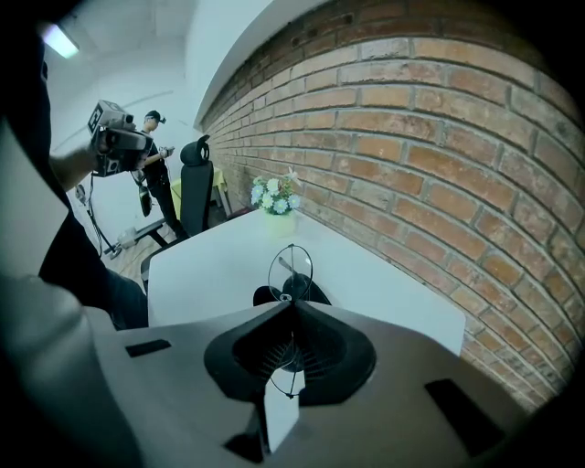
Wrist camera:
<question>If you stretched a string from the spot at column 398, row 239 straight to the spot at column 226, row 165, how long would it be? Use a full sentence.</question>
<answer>The distance separating the spot at column 398, row 239 and the spot at column 226, row 165 is roughly 150.5 cm.</answer>
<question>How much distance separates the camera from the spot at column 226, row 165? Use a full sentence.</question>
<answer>The camera is separated from the spot at column 226, row 165 by 124.0 cm.</answer>
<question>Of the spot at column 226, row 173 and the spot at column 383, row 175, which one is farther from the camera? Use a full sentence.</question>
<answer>Measured from the camera, the farther of the spot at column 383, row 175 and the spot at column 226, row 173 is the spot at column 226, row 173.</answer>
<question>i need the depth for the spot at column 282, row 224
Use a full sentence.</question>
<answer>The spot at column 282, row 224 is at a depth of 42.6 cm.</answer>
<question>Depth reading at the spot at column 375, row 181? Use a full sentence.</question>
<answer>The range from the camera to the spot at column 375, row 181 is 29.6 cm.</answer>
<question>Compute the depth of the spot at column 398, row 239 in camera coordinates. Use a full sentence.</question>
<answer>From the viewpoint of this photo, the spot at column 398, row 239 is 30.1 cm away.</answer>
